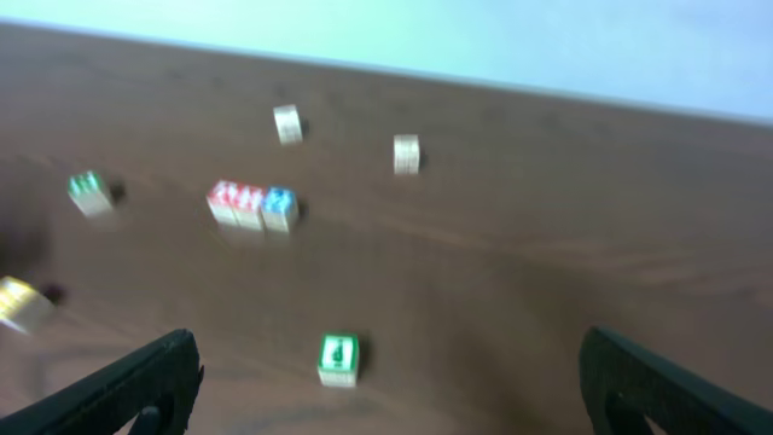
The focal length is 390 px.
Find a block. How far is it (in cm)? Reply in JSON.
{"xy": [336, 364], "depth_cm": 30.9}
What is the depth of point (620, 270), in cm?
40.7
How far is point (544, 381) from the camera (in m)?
0.330
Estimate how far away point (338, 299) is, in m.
0.381
